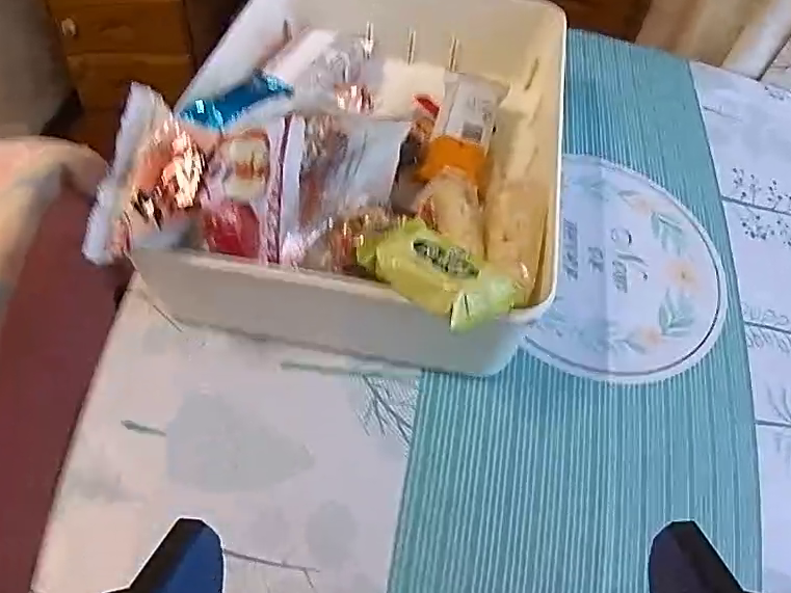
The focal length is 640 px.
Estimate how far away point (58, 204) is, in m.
0.58
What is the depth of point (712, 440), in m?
0.39
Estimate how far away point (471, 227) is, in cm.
35.3
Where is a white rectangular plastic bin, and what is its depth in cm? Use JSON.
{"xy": [510, 38], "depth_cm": 49.3}
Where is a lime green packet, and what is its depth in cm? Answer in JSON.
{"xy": [434, 273], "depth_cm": 29.7}
